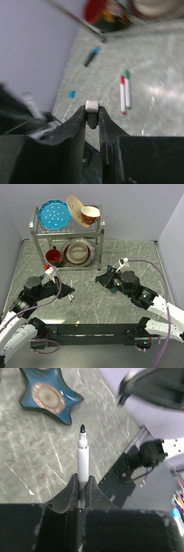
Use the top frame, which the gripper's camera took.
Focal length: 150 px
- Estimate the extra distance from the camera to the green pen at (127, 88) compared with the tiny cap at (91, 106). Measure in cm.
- 31.8 centimeters
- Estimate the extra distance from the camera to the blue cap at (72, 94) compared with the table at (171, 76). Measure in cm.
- 29.5 centimeters
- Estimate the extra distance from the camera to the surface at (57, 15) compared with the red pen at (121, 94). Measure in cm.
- 26.6 centimeters
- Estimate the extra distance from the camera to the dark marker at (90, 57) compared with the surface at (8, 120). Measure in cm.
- 35.7 centimeters
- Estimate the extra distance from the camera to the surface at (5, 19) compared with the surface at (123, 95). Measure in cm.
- 15.0 centimeters
